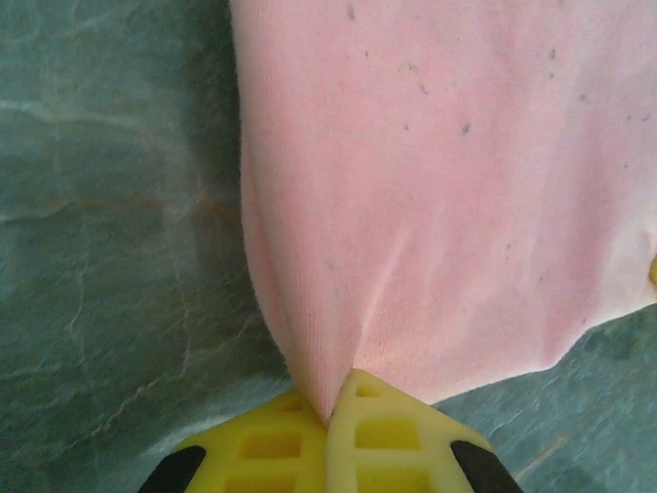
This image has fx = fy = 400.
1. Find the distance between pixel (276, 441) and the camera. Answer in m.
0.067 metres
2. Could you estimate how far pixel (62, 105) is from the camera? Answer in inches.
3.2 inches
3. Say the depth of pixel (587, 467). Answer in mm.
199 millimetres
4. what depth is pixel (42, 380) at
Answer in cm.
8.4 centimetres
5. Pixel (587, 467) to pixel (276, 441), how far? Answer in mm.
207 millimetres
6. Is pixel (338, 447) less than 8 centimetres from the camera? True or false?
true
